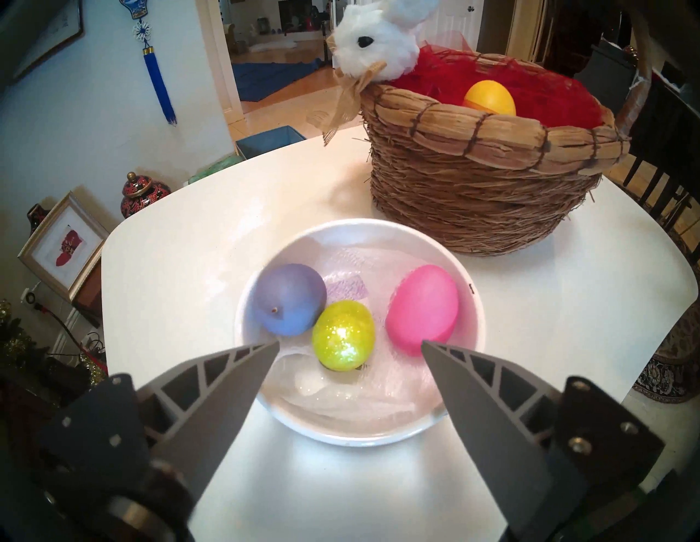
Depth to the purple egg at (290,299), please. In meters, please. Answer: 0.142
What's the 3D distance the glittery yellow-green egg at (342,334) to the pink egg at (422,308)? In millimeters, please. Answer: 46
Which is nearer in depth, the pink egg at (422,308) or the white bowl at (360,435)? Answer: white bowl
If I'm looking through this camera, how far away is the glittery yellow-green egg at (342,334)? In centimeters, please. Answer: 13.6
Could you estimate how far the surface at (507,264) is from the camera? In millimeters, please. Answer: 229
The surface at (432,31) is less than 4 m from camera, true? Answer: yes
